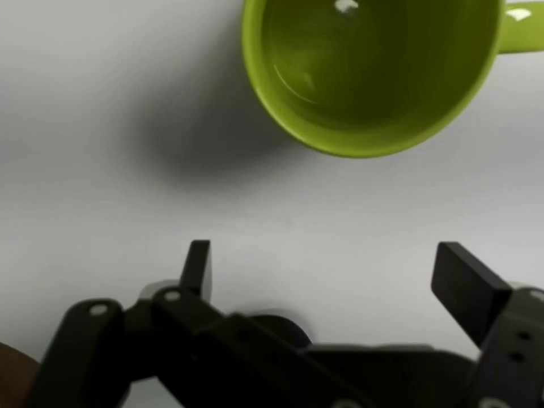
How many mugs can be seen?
Just one
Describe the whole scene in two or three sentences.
A glossy yellow-green mug, seen from above, sits on a plain pale surface and is cut off by the top edge of the photo. Black gripper parts with two fingers reach in from the bottom, and a soft shadow falls to the left of the mug. A small piece of something brown shows in the bottom left corner.
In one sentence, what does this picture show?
It shows a gripper's black open fingers in front of a yellow-green mug on a pale surface.
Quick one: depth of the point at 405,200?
26.6 centimeters
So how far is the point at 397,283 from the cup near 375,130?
14.5 centimeters
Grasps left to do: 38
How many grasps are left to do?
There are 38 grasps left to do.
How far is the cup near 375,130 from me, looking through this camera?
18.0 centimeters
